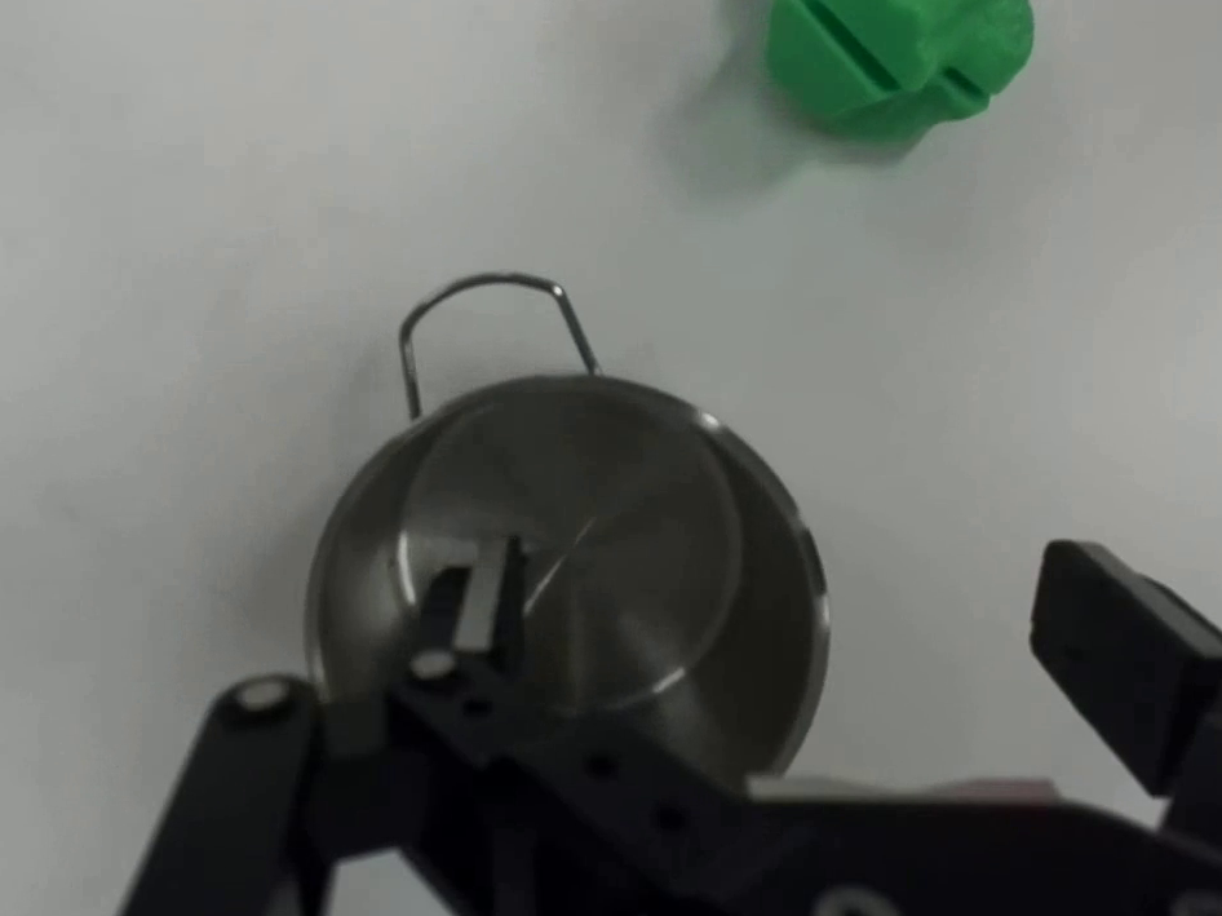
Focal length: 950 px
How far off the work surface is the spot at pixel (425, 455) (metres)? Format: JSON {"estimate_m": 0.018}
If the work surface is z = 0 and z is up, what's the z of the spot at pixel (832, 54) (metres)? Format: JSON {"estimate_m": 0.051}
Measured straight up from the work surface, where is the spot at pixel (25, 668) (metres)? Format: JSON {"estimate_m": 0.000}
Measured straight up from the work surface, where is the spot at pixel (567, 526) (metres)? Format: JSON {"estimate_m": 0.015}
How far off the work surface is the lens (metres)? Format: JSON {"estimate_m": 0.233}
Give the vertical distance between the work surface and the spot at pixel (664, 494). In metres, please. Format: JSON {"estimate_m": 0.017}
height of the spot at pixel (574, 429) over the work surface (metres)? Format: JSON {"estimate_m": 0.019}
